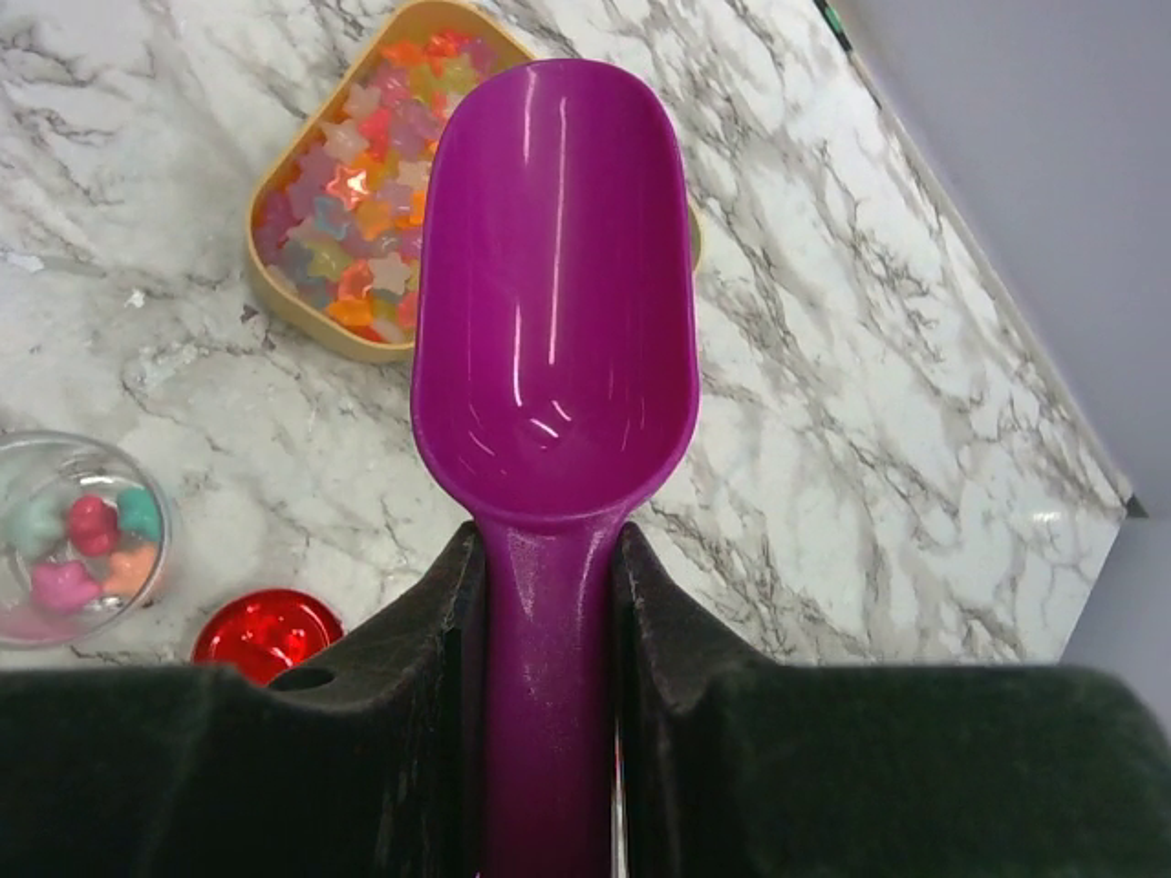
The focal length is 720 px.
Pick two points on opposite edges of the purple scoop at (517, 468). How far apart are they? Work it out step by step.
True size ≈ 4.5 cm
Edge pixels: (429, 468), (674, 468)
Apparent size = 674 − 429 = 245 px
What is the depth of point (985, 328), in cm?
61.3
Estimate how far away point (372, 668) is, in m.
0.08
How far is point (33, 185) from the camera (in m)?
0.31
